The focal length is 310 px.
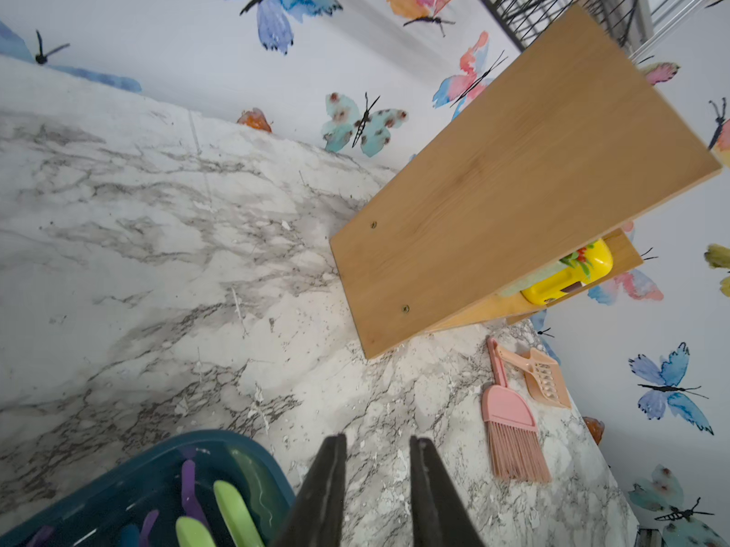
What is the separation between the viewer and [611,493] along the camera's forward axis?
52.0 centimetres

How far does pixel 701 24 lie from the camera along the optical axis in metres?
0.491

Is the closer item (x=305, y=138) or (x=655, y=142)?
(x=655, y=142)

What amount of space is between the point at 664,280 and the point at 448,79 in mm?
504

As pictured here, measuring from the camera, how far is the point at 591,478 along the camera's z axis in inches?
19.78

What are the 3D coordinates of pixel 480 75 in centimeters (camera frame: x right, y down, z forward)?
(18.8, -30.2, 50.0)

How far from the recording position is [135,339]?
0.223 m

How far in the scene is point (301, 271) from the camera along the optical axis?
341mm

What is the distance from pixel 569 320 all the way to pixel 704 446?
274mm

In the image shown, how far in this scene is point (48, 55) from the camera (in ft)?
0.928

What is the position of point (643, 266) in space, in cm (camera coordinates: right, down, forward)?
(51.6, -1.2, 55.5)

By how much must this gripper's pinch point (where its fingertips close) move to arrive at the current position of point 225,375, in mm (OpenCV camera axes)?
(-114, 25, 152)

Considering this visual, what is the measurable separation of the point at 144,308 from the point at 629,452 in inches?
32.43

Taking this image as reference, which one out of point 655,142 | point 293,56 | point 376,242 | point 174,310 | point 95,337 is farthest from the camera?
point 293,56

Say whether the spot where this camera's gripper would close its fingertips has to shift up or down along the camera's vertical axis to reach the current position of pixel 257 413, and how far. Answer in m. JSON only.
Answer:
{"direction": "down", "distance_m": 0.054}

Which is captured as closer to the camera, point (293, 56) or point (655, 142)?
point (655, 142)

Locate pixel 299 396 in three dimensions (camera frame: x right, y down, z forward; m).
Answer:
(-0.058, 0.103, 0.275)

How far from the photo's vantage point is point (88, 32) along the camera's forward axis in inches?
11.08

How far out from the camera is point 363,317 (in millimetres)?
342

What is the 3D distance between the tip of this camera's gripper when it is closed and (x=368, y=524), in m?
0.219

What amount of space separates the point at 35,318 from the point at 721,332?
0.848 metres

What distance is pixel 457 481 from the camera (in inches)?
13.18

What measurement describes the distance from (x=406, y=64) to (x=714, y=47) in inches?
19.98

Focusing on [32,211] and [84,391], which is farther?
[32,211]

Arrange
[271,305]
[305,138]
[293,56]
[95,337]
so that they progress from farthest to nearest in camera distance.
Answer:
[305,138]
[293,56]
[271,305]
[95,337]

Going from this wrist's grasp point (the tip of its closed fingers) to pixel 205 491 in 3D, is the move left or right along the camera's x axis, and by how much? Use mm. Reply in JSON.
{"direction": "left", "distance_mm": 105}

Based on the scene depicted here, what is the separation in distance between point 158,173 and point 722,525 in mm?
954
